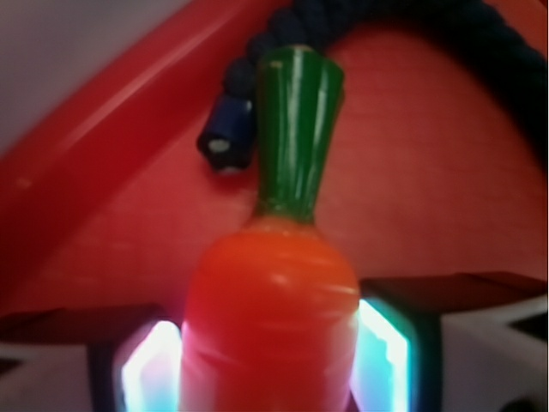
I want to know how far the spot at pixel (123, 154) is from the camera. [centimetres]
7.8
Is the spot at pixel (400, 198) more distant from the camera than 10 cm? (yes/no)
No.
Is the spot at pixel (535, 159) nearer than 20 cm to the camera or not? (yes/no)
Yes.
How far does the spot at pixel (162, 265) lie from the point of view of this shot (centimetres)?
7.6
